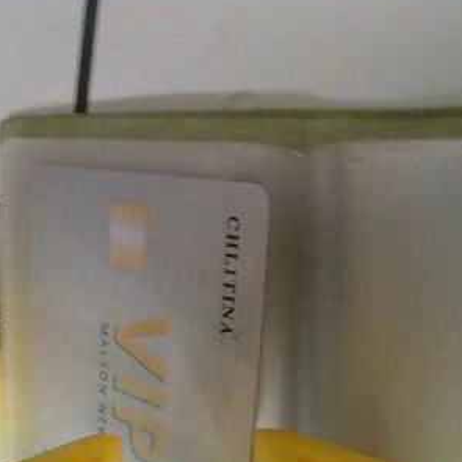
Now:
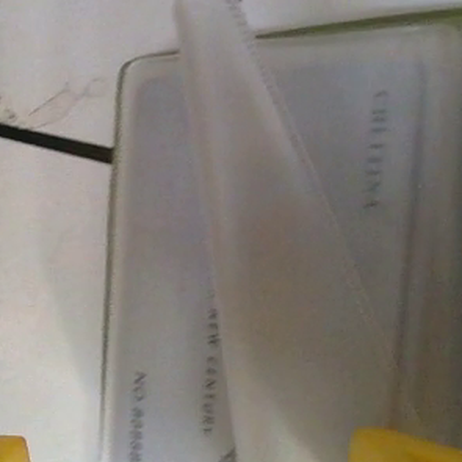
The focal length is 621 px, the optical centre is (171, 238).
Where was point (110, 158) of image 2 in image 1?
out of view
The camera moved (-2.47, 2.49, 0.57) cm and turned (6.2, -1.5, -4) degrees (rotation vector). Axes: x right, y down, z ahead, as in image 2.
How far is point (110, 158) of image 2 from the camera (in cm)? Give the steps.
Same point in image 1: out of view, so can't triangulate
Depth ≈ 14.3 cm
